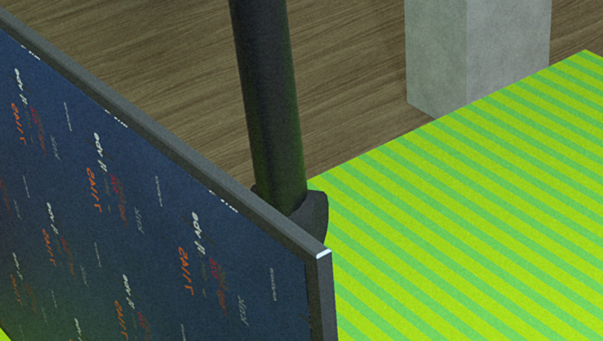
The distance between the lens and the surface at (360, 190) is 1385 mm.
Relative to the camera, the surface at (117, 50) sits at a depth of 3273 mm.
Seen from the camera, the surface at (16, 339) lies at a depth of 1009 mm.
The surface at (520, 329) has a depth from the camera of 1169 mm.
